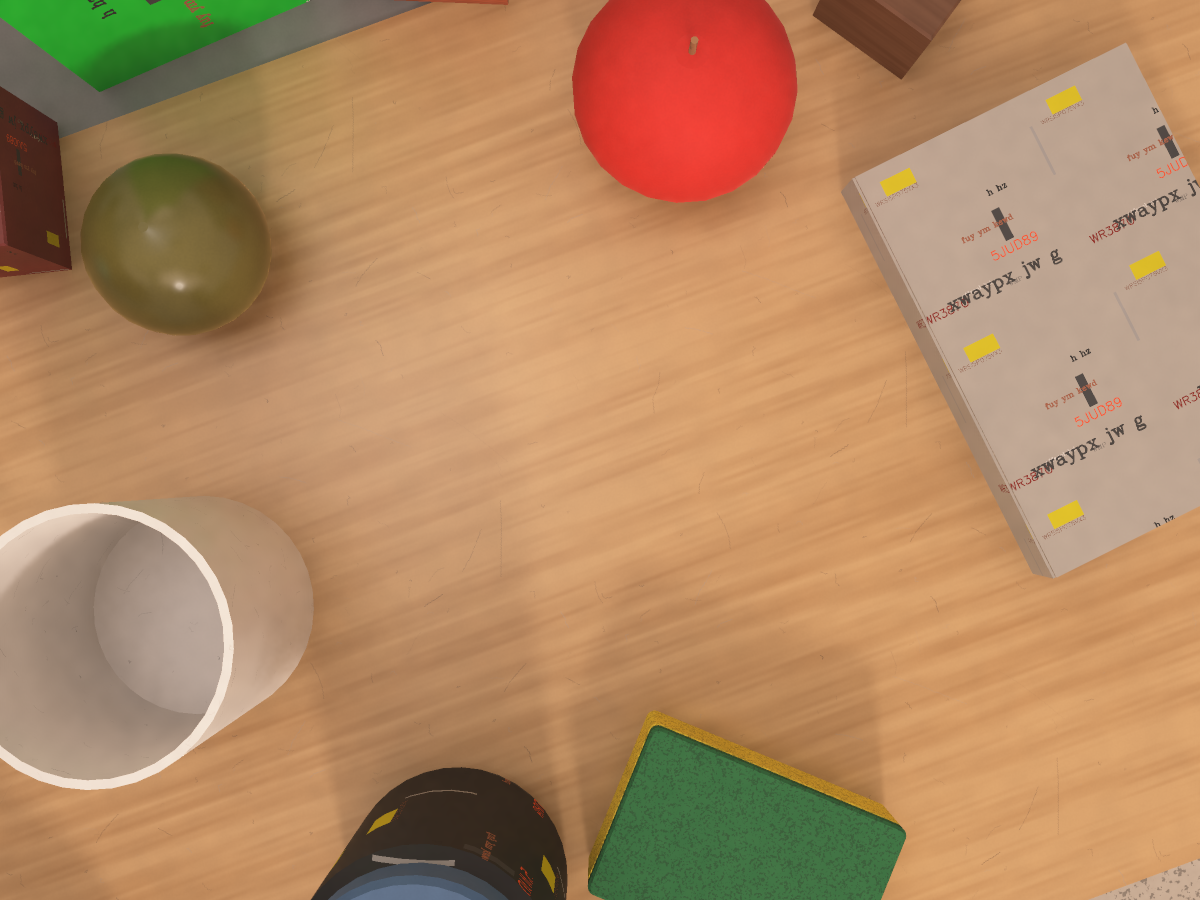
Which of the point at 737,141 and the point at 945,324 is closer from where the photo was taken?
the point at 737,141

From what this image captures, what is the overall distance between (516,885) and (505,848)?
21 millimetres

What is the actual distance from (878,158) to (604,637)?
8.72 inches

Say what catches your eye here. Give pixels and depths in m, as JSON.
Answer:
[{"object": "sponge", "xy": [735, 827], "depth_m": 0.428}]

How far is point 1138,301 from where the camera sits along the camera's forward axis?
442mm

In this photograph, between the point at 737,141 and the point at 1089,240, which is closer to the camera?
the point at 737,141

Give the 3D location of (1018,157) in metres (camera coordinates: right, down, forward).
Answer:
(0.160, -0.112, 0.443)

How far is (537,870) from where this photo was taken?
389mm

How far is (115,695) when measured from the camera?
0.444m

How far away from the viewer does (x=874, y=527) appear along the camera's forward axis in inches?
18.21

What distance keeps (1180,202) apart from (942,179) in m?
0.091

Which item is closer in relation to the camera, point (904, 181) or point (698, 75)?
point (698, 75)

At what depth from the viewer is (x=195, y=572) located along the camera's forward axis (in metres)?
0.458

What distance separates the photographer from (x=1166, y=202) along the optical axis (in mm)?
443

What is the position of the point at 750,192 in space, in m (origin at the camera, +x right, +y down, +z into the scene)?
(0.060, -0.103, 0.465)

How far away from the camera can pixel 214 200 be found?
0.408m

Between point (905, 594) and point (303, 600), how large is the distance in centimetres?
23.7

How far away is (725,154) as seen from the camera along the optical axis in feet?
1.321
